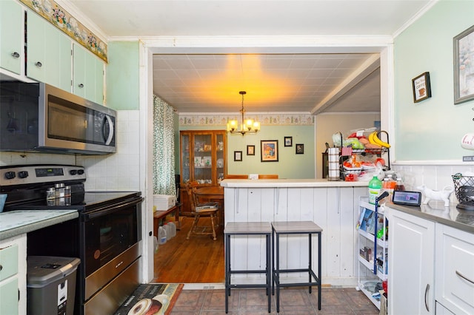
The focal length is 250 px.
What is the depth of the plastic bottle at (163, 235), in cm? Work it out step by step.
Opposite edges: (162, 226), (162, 244)
True span ≈ 27.2 cm
Apparent span = 244 − 226 = 18 px
Distance from the camera = focal length × true span / apparent span = 250 × 27.2 / 18 = 377.8 cm
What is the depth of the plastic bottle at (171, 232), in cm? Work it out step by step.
Opposite edges: (169, 221), (170, 239)
True span ≈ 27.8 cm
Apparent span = √((170 − 169)² + (239 − 221)²) = 18 px
Distance from the camera = focal length × true span / apparent span = 250 × 27.8 / 18 = 386.1 cm
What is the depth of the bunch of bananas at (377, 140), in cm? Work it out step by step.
Opposite edges: (372, 132), (388, 148)
True span ≈ 20.8 cm
Apparent span = √((388 − 372)² + (148 − 132)²) = 23 px
Distance from the camera = focal length × true span / apparent span = 250 × 20.8 / 23 = 226.1 cm
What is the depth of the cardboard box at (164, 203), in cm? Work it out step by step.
Opposite edges: (153, 202), (176, 202)
True span ≈ 34.1 cm
Apparent span = 176 − 153 = 23 px
Distance from the camera = focal length × true span / apparent span = 250 × 34.1 / 23 = 370.7 cm
